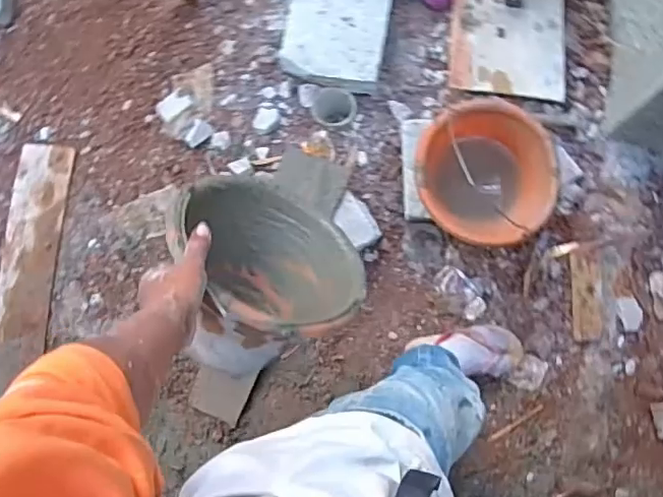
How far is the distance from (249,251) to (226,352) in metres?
0.18

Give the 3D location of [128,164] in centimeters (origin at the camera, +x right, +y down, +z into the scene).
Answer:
(-43.7, -19.5, 131.6)

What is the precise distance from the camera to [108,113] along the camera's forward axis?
1341 mm

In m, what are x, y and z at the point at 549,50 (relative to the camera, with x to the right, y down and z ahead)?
(0.469, -0.449, 1.265)

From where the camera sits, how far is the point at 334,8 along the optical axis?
126.0cm

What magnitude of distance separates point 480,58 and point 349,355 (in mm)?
691

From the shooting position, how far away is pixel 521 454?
1237 mm

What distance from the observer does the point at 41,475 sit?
15.8 cm

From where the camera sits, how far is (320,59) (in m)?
1.23

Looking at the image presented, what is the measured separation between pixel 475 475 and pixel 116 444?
115.1 cm

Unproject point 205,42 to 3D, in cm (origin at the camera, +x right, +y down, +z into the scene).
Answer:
(-27.7, -48.0, 135.5)

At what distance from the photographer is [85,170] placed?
1.32 m

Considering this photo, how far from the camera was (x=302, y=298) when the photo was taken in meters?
0.83

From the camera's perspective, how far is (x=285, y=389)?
1244mm

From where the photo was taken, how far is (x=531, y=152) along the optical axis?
1.08 metres
